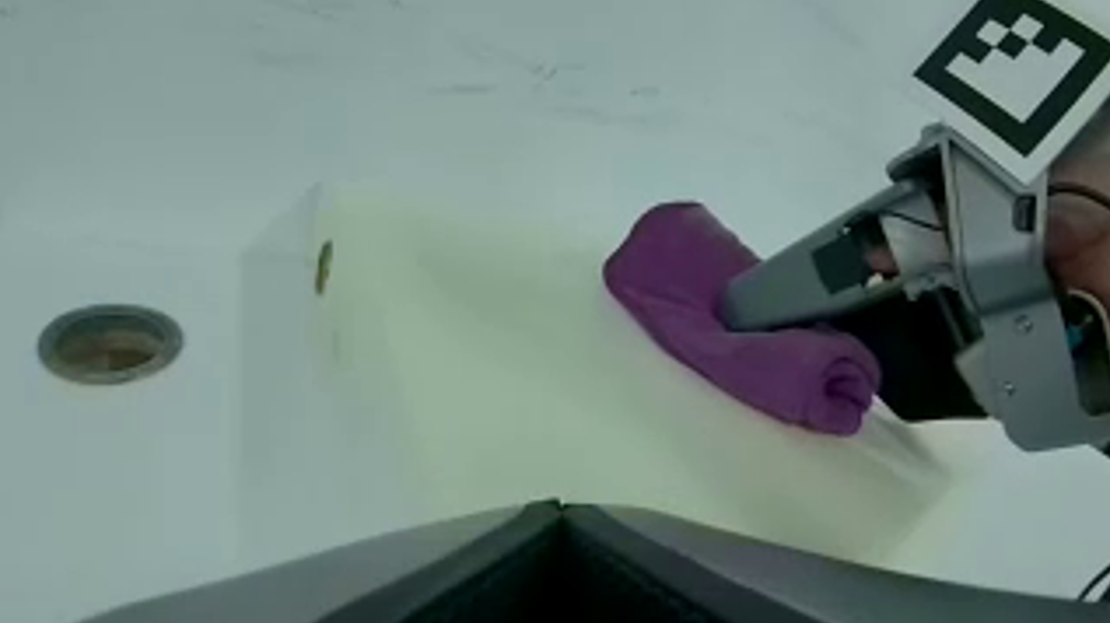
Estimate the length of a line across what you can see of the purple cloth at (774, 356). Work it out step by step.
Actual span ~ 14.2 cm
Opposite edges: (632, 234), (855, 426)
Apparent span = sqrt((855 - 632)**2 + (426 - 234)**2) = 294 px
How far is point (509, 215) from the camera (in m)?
0.40
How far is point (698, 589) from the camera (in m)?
0.07
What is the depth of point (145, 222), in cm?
28.1
